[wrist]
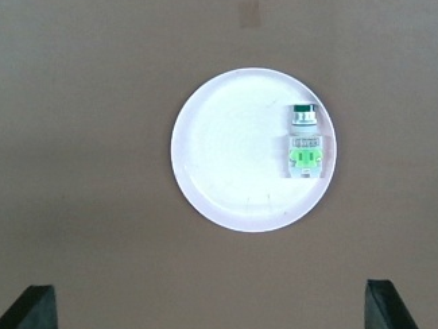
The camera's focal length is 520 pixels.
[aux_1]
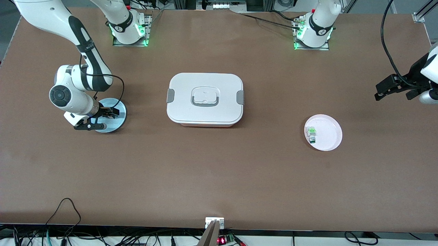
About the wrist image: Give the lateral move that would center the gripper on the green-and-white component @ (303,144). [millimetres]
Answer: 72 millimetres to the right.
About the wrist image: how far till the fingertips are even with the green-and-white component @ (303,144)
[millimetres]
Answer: Around 407 millimetres forward.
